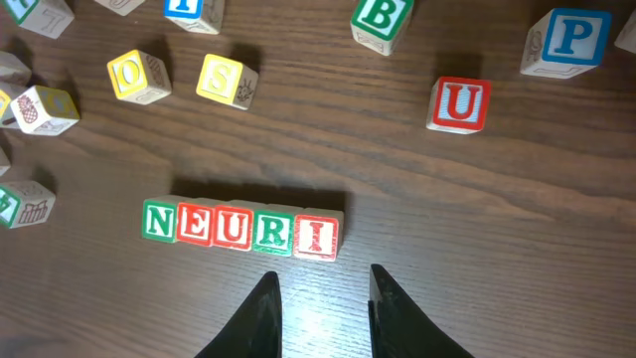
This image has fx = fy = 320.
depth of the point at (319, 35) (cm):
24.0
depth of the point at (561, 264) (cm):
21.5
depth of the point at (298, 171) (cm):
25.0
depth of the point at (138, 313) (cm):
29.0
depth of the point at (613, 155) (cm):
20.5
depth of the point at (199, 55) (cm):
26.2
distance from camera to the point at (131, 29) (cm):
27.4
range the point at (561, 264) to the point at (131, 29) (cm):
37.7
